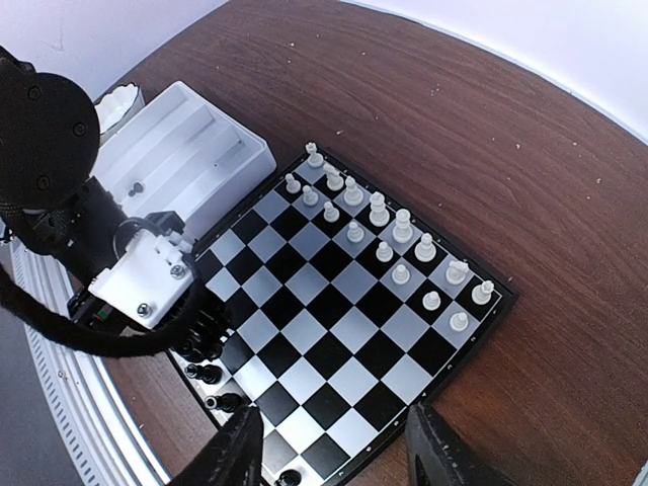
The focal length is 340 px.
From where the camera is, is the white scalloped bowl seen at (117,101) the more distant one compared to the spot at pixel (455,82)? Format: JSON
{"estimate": true}

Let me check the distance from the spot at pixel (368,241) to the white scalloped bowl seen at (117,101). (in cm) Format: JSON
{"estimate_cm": 52.7}

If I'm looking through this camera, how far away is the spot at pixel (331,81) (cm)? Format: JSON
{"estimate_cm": 46.8}

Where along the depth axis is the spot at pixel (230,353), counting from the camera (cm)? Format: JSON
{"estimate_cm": 30.4}

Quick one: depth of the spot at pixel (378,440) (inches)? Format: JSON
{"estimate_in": 9.8}

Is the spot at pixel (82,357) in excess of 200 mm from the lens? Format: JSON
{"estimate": true}

